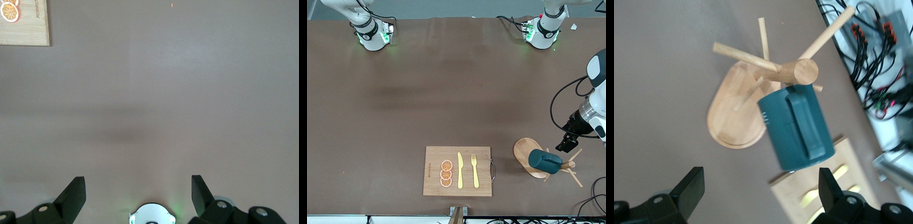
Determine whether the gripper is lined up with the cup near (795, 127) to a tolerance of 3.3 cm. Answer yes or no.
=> no
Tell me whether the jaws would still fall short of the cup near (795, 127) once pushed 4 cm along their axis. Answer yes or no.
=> yes
